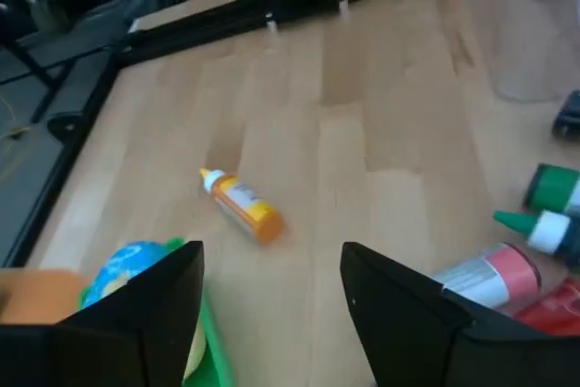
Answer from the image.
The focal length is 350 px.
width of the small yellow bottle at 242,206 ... 3.3 cm.
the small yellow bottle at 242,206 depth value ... 33.0 cm.
